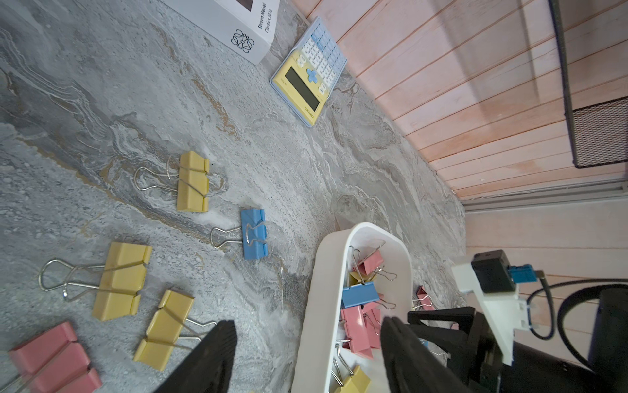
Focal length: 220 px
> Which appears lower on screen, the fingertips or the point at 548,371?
the point at 548,371
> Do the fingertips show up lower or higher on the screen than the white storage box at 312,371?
higher
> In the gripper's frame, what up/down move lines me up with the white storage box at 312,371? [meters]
down: 0.163
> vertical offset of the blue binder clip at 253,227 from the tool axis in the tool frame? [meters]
down: 0.040
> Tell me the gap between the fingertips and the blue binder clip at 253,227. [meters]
0.150
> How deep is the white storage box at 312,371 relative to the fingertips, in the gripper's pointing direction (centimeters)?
6.7
